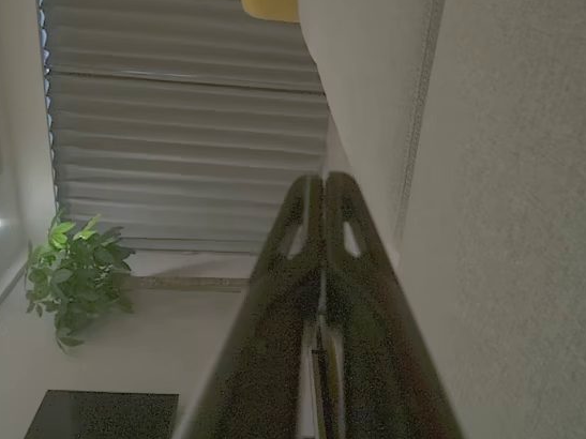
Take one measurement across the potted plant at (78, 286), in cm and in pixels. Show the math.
Real size ≈ 73.5 cm
Edges: (76, 345), (80, 228)
Apparent size = sqrt((80 - 76)^2 + (345 - 228)^2) = 117 px
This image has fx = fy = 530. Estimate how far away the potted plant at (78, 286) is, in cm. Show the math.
Depth = focal length * real size / apparent size = 530 * 73.5 / 117 = 332.9 cm
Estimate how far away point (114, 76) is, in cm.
366.2
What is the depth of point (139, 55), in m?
3.618
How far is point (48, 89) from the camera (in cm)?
367.8
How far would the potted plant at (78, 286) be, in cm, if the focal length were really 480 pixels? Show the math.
Depth = focal length * real size / apparent size = 480 * 73.5 / 117 = 301.5 cm
